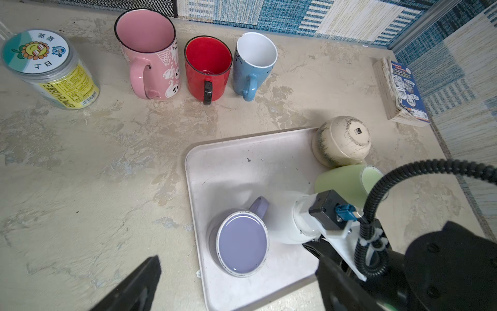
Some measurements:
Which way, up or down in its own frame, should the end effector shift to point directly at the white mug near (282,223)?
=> down
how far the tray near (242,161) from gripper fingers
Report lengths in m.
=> 0.265
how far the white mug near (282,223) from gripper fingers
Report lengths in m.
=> 0.171
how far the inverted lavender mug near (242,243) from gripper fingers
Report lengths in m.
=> 0.149
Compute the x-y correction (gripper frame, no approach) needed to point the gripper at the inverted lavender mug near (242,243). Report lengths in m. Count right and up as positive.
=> [0.007, -0.117]
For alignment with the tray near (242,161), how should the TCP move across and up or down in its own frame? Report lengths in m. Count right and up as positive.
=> [0.011, -0.092]
